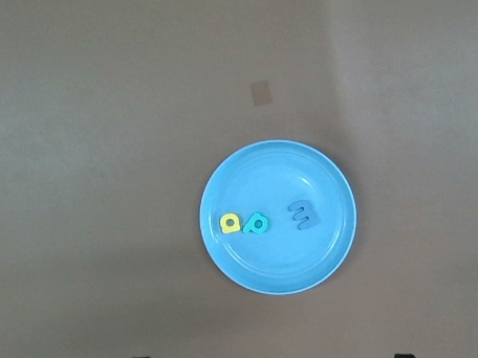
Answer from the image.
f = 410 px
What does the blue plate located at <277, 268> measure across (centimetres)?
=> Around 19.9 centimetres across.
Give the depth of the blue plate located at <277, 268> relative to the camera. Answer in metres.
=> It's 0.540 metres away.
